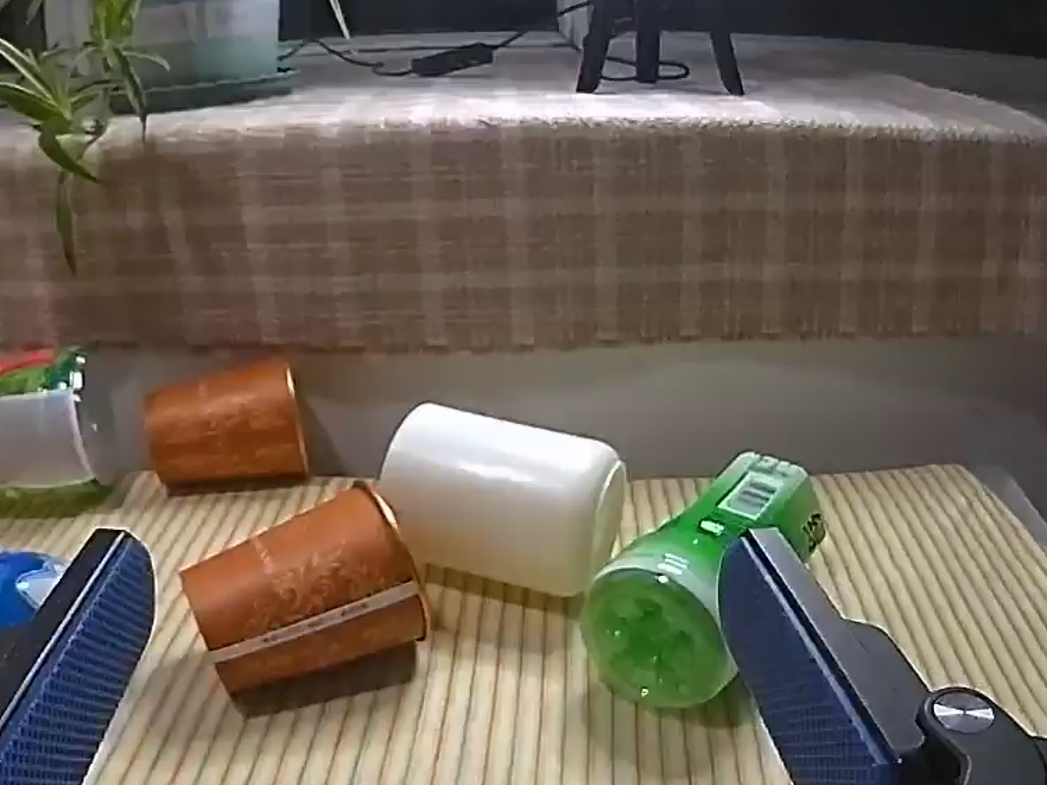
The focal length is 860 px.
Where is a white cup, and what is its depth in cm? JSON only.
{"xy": [488, 498], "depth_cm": 35.0}
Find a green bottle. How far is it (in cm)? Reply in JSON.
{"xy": [658, 649], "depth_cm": 28.6}
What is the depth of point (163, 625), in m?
0.350
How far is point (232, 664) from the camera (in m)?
0.288
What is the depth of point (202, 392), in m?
0.449
